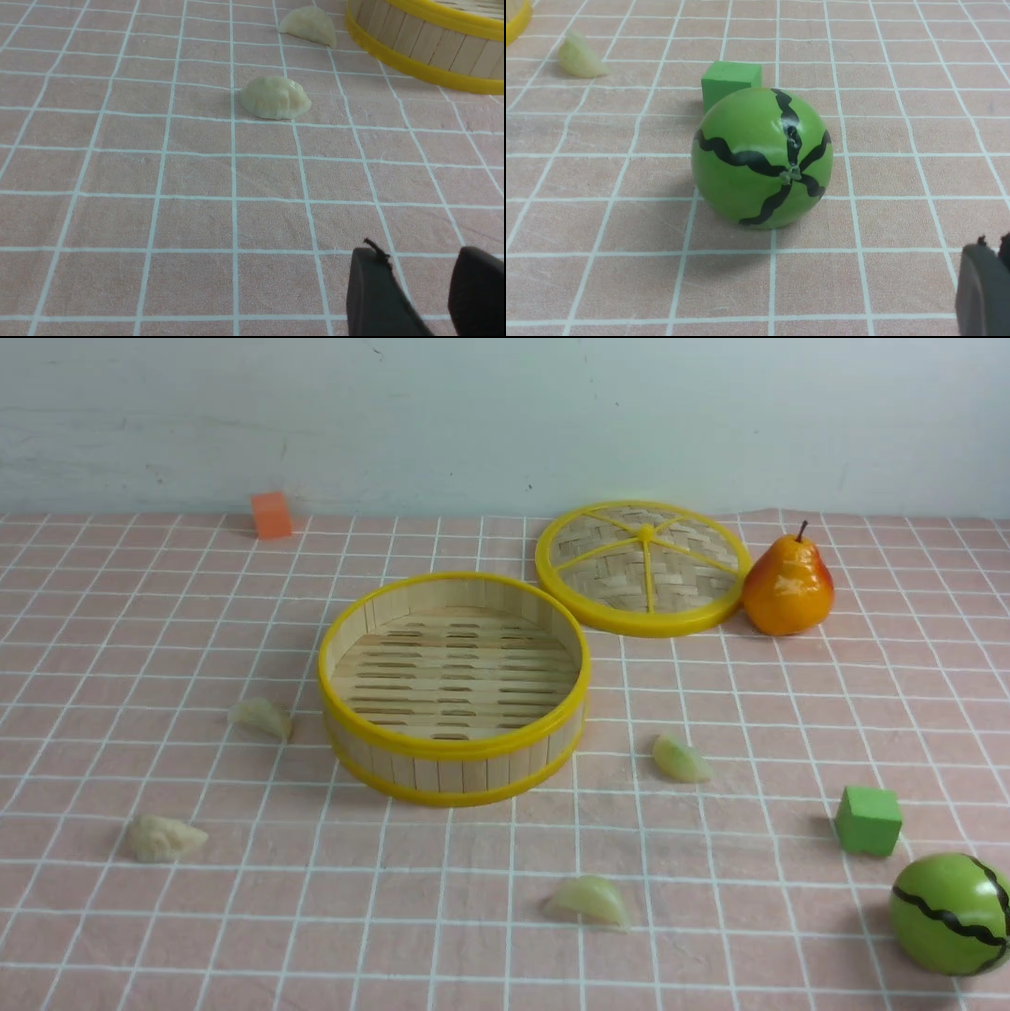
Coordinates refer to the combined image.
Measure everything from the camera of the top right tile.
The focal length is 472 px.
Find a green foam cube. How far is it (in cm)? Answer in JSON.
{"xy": [730, 81], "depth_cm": 31.8}
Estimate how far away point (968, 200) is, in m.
0.296
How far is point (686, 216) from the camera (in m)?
0.283
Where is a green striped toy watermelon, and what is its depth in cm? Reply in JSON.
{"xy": [762, 158], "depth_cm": 22.6}
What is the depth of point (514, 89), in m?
0.375
